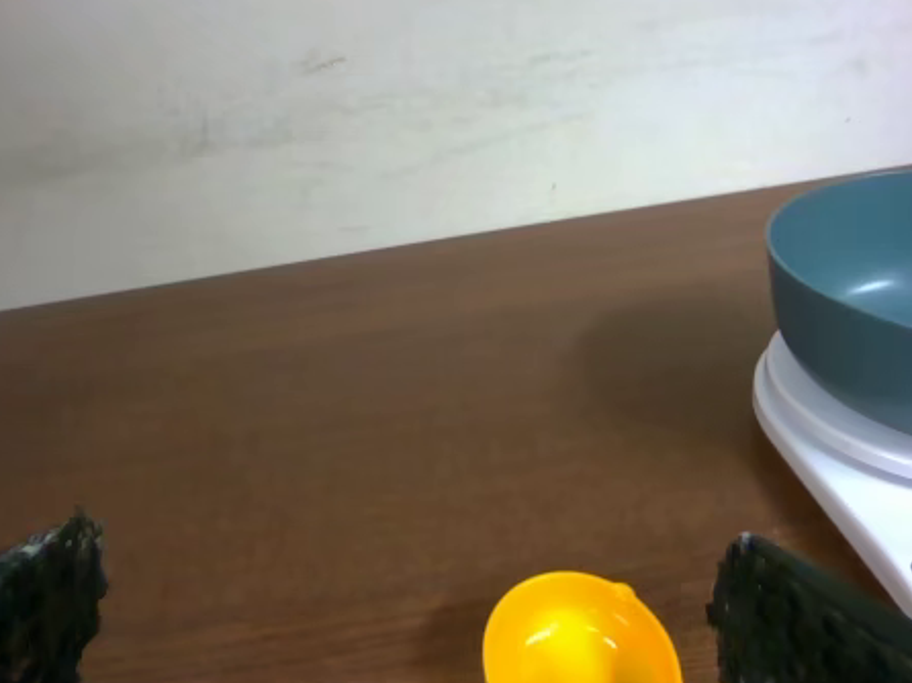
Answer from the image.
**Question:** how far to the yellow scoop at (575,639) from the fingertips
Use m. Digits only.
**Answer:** 0.171

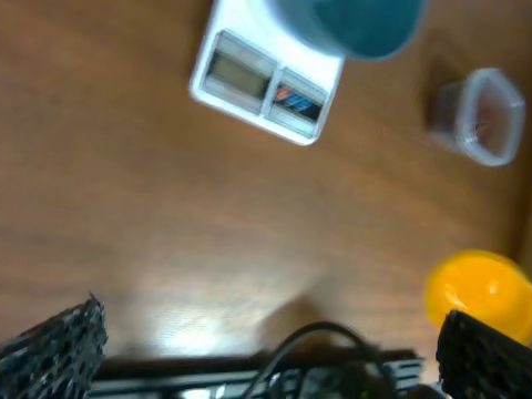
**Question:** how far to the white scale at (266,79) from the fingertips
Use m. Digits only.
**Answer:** 0.300

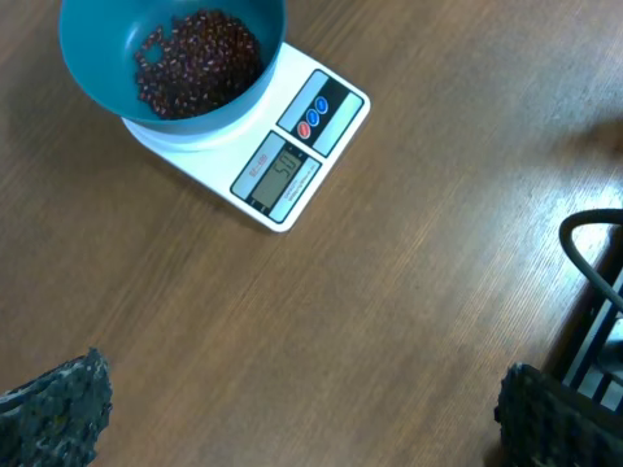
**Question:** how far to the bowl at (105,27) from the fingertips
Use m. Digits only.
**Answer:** 0.367

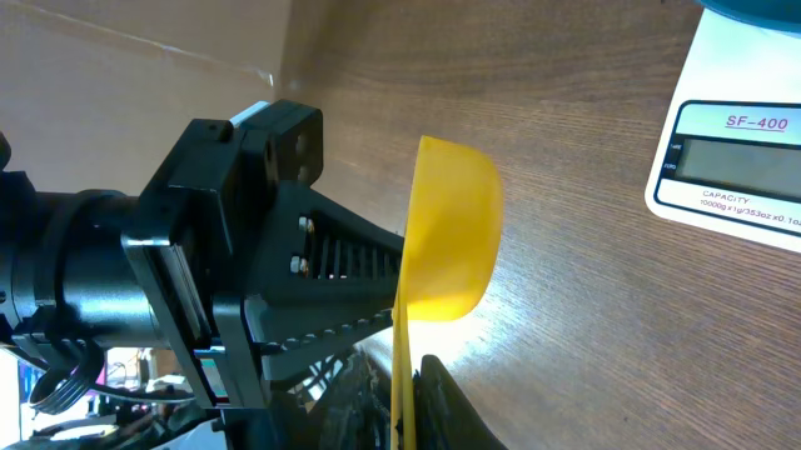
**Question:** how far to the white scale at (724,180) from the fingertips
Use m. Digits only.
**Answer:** 0.203

